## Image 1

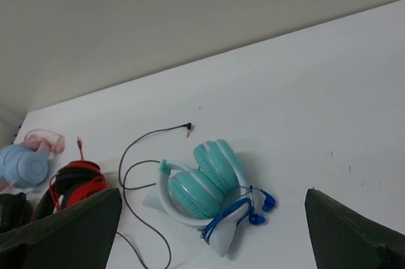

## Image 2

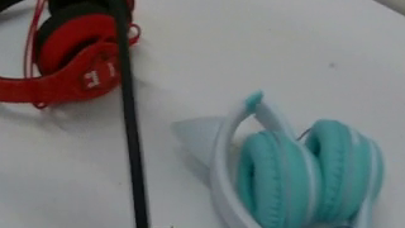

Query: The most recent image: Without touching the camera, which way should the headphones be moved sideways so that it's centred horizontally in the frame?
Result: right
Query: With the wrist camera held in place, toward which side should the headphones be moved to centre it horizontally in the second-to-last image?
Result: right
